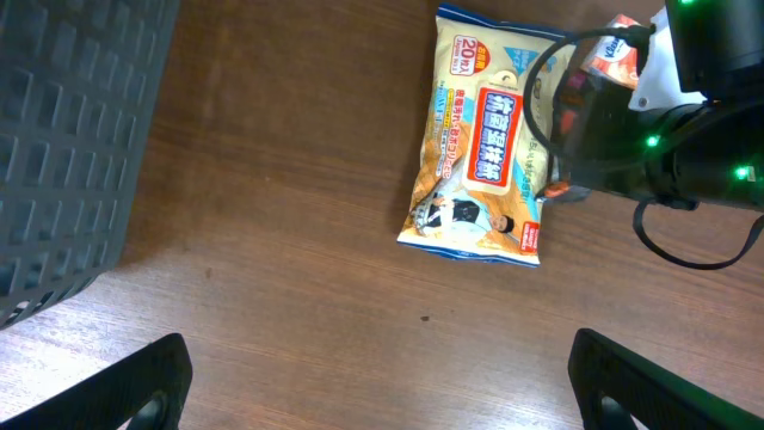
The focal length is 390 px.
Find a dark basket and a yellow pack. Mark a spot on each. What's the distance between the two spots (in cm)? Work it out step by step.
Dark basket: at (84, 47), depth ≈ 24.5 cm
Yellow pack: at (473, 221), depth ≈ 35.1 cm
Difference across the image ≈ 29.5 cm
Depth difference = 35.1 - 24.5 = 10.6 cm
Distance = √(difference across the image² + depth difference²) = √(29.5² + 10.6²) = 31.3 cm
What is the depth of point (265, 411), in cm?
37.9
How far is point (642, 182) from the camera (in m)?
0.25
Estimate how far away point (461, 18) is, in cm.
35.7
